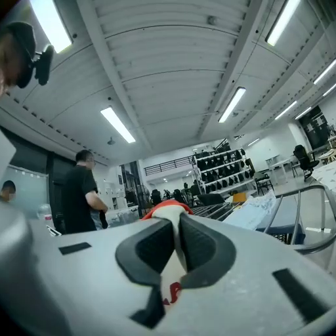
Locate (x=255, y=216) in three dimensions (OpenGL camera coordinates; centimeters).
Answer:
(41.4, -24.0, -34.3)

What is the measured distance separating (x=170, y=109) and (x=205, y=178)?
89.89 inches

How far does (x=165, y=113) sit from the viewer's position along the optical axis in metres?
2.245

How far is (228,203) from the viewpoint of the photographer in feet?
2.398

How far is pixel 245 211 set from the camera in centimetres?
43.9

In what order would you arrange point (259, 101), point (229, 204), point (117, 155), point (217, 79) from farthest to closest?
point (117, 155) > point (259, 101) > point (217, 79) > point (229, 204)

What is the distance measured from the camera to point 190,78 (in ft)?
4.617

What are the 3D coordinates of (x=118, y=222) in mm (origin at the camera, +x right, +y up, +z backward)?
(-826, -887, -1451)

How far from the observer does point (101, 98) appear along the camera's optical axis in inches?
54.09

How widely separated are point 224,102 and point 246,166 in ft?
7.886

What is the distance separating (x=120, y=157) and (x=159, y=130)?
2077 mm

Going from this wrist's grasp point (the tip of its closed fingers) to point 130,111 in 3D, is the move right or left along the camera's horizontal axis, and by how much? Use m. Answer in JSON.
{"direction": "left", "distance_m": 0.753}

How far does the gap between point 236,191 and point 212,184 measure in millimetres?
1193

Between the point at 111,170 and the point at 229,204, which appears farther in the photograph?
the point at 111,170

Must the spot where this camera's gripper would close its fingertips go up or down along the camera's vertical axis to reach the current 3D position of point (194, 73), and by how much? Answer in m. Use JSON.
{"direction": "up", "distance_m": 1.750}

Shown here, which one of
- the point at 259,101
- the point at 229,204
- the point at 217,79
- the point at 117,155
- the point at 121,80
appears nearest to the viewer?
the point at 229,204

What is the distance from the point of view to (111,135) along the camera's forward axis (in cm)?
248.7

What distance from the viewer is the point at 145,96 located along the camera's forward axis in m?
1.642

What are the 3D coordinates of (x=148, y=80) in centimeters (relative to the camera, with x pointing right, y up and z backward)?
(-36.4, 147.3, -133.0)

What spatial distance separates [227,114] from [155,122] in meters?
1.911

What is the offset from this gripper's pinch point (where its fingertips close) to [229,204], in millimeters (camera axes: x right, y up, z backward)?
(514, -266, -607)

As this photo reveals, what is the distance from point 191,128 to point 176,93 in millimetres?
1589

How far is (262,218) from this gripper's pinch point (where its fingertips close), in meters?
0.507

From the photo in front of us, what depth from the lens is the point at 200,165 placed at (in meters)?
3.083

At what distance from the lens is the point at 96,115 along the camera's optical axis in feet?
5.585

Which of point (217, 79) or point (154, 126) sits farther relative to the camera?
point (154, 126)
